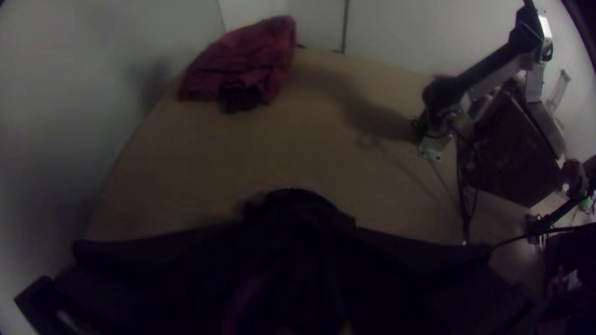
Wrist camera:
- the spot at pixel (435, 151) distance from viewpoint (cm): 39
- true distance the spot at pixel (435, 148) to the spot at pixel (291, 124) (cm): 30
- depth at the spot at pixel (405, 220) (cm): 33
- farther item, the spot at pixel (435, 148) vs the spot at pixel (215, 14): spot at pixel (215, 14)
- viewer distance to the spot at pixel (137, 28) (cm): 41
